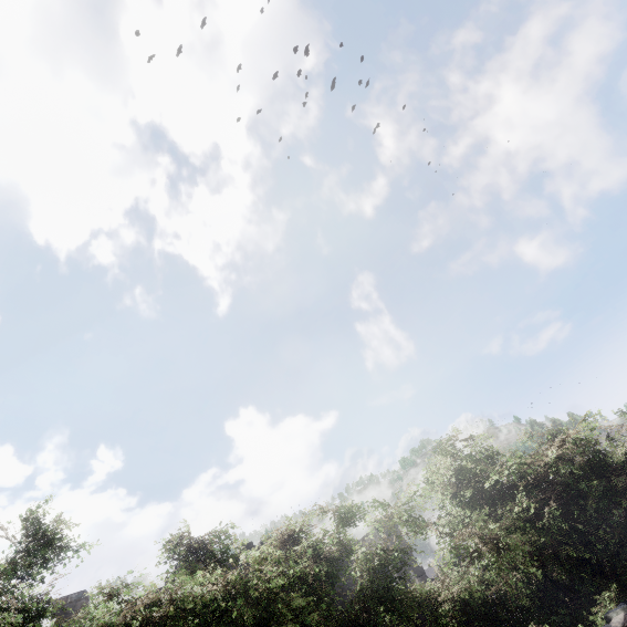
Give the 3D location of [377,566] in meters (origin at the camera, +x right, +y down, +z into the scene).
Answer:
(1.69, 6.92, 9.31)

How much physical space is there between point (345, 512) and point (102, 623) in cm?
756

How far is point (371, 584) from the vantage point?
9140 millimetres

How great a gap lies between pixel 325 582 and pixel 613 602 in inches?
354

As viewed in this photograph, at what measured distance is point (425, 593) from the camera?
12.8m

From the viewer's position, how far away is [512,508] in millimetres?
12835

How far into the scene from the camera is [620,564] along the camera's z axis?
479 inches

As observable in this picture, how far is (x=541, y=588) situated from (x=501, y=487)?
12.0 feet

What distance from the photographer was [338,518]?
12025 millimetres

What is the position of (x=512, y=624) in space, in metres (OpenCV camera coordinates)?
(7.41, 11.81, 13.12)

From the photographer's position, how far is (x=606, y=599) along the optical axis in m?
10.8

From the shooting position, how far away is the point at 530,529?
37.3 ft

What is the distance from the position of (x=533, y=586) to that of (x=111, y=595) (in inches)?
548

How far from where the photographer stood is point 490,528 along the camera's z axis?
454 inches

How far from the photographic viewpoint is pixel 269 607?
7497mm

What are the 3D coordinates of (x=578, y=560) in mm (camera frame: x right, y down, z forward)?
(10653, 10140, 14346)
